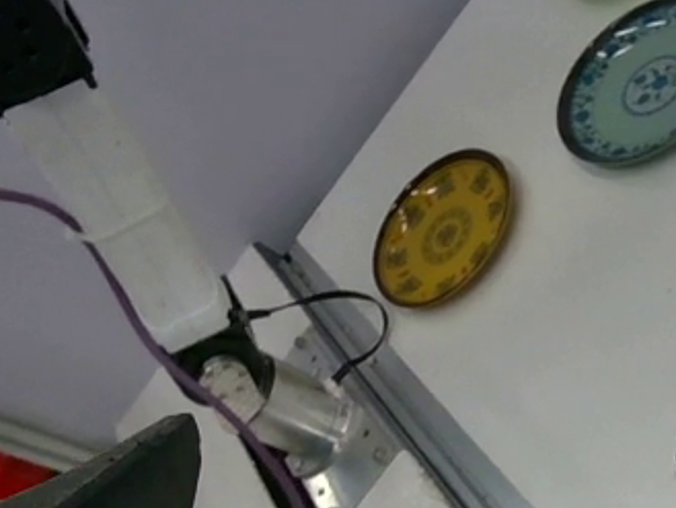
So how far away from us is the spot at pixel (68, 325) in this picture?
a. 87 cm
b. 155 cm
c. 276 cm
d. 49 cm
a. 87 cm
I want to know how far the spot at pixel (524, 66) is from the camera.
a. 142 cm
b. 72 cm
b. 72 cm
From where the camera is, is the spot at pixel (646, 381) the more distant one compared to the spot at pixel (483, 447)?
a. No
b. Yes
a. No
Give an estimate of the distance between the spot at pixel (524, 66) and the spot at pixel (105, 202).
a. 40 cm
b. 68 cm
a. 40 cm
